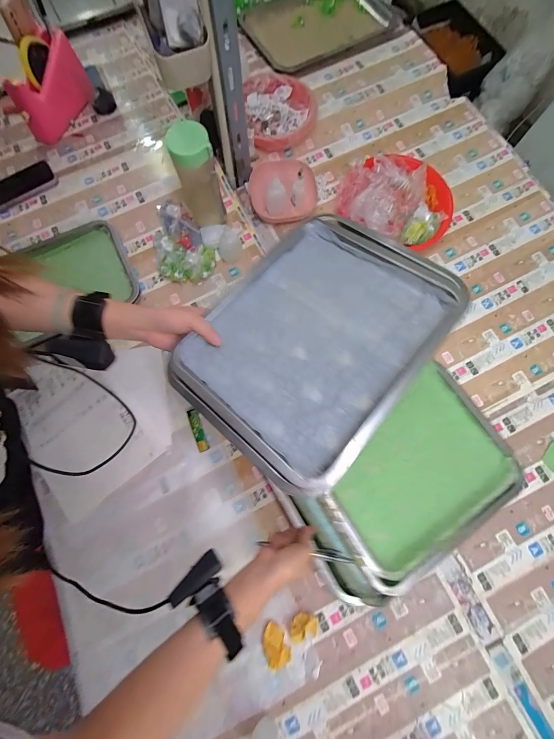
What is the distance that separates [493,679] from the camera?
461 mm

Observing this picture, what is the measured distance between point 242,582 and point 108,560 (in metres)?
0.294

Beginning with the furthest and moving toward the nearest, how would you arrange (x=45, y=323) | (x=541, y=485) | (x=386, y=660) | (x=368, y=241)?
(x=541, y=485) → (x=386, y=660) → (x=368, y=241) → (x=45, y=323)

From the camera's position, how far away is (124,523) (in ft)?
1.673

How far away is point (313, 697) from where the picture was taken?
1.493ft

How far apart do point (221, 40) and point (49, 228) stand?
49.4 cm

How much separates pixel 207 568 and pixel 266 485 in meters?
0.174

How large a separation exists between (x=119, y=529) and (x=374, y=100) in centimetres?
109.7

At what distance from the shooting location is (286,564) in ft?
1.229

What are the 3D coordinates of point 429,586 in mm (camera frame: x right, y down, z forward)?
(255, 363, 486)

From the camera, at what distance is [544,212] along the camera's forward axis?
2.155 feet

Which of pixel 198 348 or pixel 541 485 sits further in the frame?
pixel 541 485

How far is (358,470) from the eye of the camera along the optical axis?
0.477m

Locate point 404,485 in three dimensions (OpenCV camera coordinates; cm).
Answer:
(20.8, 18.9, 47.5)

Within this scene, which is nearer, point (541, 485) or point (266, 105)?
point (541, 485)

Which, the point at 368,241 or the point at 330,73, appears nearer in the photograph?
the point at 368,241

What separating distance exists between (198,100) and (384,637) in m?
1.118

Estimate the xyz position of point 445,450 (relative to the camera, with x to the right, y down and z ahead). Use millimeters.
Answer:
(285, 137, 494)

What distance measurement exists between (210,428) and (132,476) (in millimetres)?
161

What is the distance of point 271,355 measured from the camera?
0.382 meters

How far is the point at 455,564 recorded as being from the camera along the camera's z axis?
496 millimetres

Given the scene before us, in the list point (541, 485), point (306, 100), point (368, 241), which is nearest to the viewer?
point (368, 241)

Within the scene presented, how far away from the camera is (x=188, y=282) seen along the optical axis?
61.4cm
